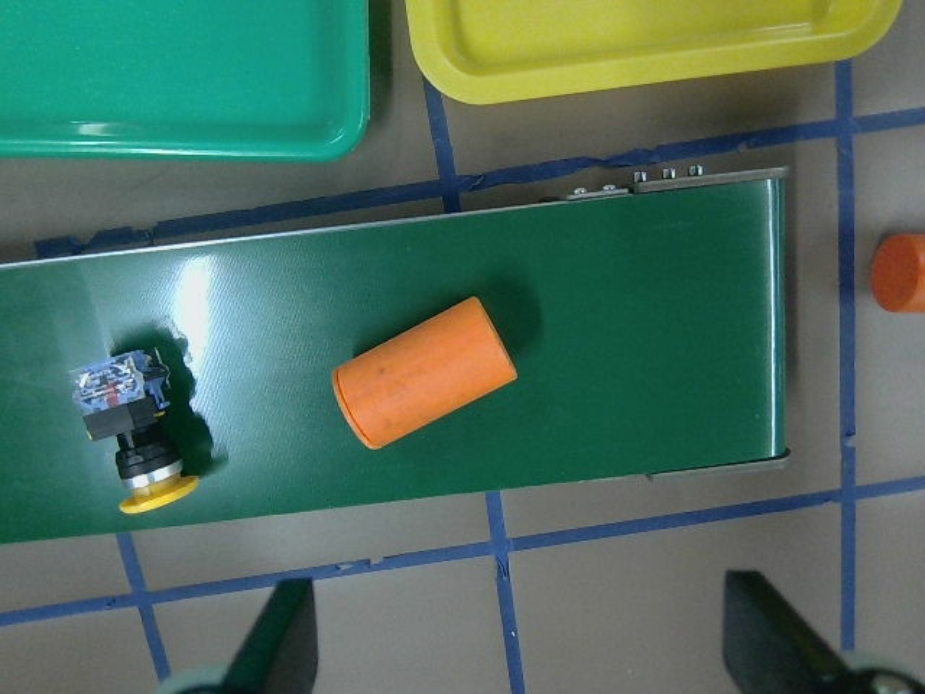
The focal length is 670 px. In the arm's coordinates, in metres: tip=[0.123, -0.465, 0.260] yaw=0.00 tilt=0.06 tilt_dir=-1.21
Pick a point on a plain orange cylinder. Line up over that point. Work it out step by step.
Plain orange cylinder: at (451, 360)
Going straight down, the gripper lands at: (481, 401)
Gap right in the image ≈ -0.014 m
Gap up in the image ≈ 0.022 m
Image right, in the arm's axes = (cos(yaw), sin(yaw)) = (cos(0.00), sin(0.00)) = (1.000, 0.000)
Image up, in the arm's axes = (-sin(yaw), cos(yaw)) = (0.000, 1.000)
Move = gap right * image right + gap up * image up = -0.014 * (1.000, 0.000) + 0.022 * (0.000, 1.000) = (-0.014, 0.022) m
Target = tip + move = (0.123, -0.465) + (-0.014, 0.022) = (0.109, -0.443) m
Distance to move = sqrt((-0.014)^2 + 0.022^2) = 0.026 m
Lined up to begin with (within 0.02 m)? 0.026 >= 0.02, so no
